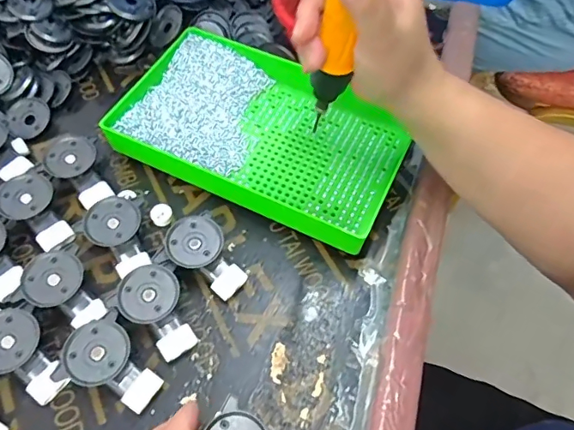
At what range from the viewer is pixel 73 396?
330 mm

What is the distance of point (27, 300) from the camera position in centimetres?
33.5

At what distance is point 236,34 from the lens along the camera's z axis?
0.509m

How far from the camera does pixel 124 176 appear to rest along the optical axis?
43.2cm

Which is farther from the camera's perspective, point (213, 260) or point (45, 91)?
point (45, 91)

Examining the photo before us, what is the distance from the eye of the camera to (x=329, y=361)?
351 mm

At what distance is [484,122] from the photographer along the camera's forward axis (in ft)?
1.127

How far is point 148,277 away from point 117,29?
26.6 cm

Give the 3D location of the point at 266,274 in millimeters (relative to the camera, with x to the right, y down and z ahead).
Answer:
(-17, 47, 384)

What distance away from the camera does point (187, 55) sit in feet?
1.526

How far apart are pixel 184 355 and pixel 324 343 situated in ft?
0.339

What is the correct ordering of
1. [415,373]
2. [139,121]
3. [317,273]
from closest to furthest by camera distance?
1. [415,373]
2. [317,273]
3. [139,121]

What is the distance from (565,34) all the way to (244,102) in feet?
2.160

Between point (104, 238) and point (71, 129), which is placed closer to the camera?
point (104, 238)

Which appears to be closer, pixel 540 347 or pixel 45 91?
pixel 45 91

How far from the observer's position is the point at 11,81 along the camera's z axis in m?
0.456

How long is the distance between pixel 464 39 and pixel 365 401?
40.3cm

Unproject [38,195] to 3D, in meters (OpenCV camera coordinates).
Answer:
(-0.201, -0.016, 0.384)

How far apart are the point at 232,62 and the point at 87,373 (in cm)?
30.4

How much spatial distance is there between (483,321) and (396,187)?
2.635 feet

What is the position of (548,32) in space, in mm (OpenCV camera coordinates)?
(443, -311, 834)

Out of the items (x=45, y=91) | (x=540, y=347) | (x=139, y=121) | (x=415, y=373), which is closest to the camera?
(x=415, y=373)

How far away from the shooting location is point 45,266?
1.148 feet
